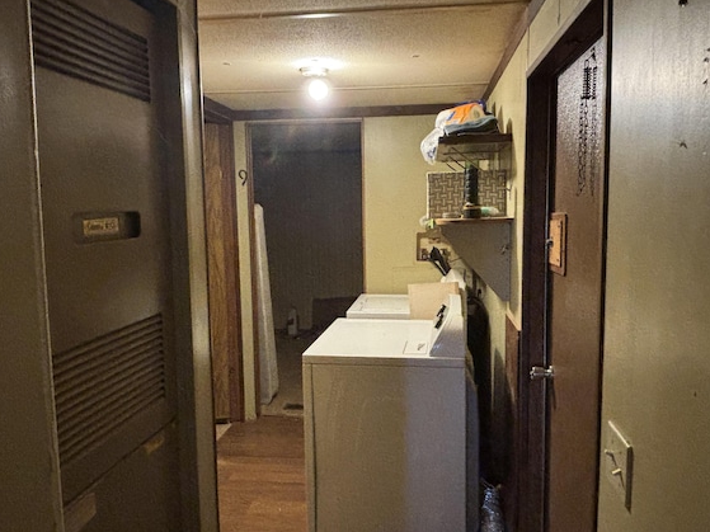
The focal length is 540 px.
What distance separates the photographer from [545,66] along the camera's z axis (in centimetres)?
162

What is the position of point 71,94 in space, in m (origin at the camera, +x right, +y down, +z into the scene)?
(-0.50, -0.30, 0.96)

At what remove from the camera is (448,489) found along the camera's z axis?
7.15ft

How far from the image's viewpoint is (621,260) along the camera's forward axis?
0.94 metres

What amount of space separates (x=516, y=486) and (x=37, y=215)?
1913 mm

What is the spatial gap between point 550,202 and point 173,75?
121 centimetres

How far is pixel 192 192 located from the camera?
128 cm

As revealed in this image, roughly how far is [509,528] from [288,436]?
181 centimetres

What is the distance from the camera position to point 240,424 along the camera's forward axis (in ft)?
12.7

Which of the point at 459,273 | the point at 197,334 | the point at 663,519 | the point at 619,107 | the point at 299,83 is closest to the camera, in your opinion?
the point at 663,519

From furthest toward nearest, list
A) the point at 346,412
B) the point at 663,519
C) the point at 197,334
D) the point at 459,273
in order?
the point at 459,273, the point at 346,412, the point at 197,334, the point at 663,519

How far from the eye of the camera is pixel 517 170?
6.70 ft

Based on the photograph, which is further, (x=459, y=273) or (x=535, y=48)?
(x=459, y=273)

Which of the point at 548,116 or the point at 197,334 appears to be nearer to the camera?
the point at 197,334

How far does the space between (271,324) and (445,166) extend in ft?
5.92

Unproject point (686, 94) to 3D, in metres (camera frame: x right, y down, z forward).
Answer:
(0.43, -0.22, 0.69)

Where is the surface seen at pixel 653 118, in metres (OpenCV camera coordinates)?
(0.45, -0.22, 0.79)

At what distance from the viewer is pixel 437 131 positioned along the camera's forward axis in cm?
263

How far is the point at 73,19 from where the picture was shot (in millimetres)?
964

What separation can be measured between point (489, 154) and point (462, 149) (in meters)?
0.32

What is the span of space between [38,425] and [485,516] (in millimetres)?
2071

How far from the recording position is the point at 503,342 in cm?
240
